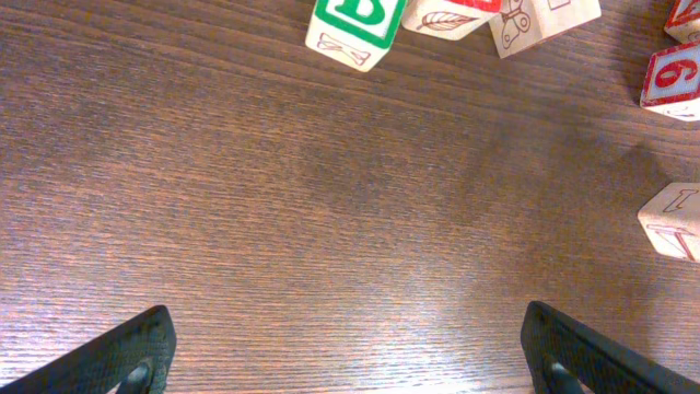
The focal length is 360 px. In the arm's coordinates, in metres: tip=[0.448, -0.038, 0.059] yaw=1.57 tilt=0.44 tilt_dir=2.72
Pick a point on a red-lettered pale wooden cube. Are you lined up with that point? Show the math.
Red-lettered pale wooden cube: at (672, 81)
Going straight down, the gripper lands at: (321, 264)
Offset right in the image ≈ 0.172 m
Offset up in the image ≈ 0.088 m
Image right, in the arm's axes = (cos(yaw), sin(yaw)) = (cos(1.57), sin(1.57)) = (0.001, 1.000)
Image up, in the arm's axes = (-sin(yaw), cos(yaw)) = (-1.000, 0.001)
Move = offset right × image right + offset up × image up = 0.172 × (0.001, 1.000) + 0.088 × (-1.000, 0.001) = (-0.088, 0.172) m
Target = tip + move = (0.448, -0.038) + (-0.088, 0.172) = (0.360, 0.134) m
Distance to move = √((-0.088)² + 0.172²) = 0.193 m
Lined up (within 0.02 m)? 0.193 ≥ 0.02, so no
